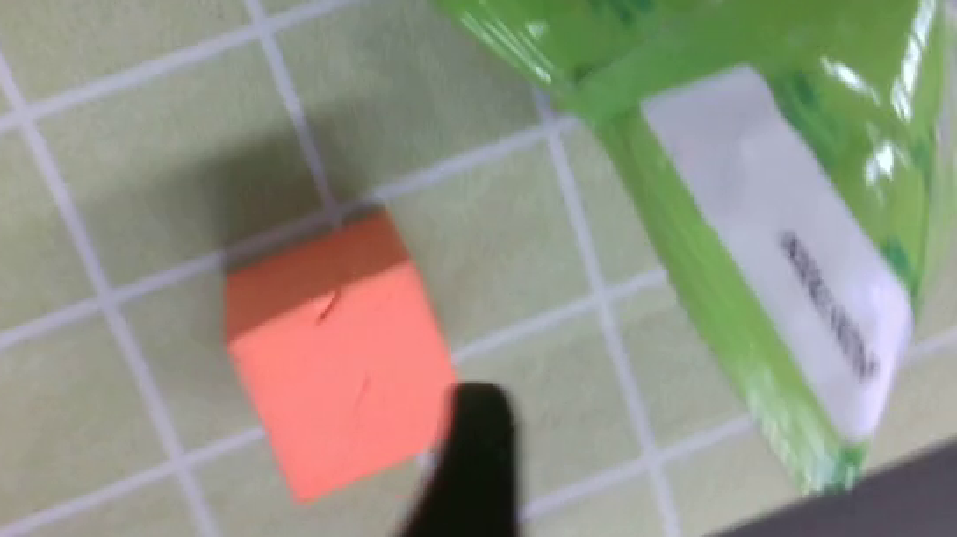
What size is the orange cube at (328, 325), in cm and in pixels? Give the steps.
True span ≈ 4.6 cm
Edge pixels: (295, 244), (388, 467)
Span in the image = √((388 − 295)² + (467 − 244)²) = 242 px
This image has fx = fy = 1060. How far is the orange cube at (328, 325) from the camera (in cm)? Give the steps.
Depth = focal length × true span / span in the image = 1060 × 4.6 / 242 = 20.1 cm
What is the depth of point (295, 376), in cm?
18.4
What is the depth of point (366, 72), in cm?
20.3
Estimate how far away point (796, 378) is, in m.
0.15
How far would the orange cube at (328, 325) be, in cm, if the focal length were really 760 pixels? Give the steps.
Depth = focal length × true span / span in the image = 760 × 4.6 / 242 = 14.4 cm
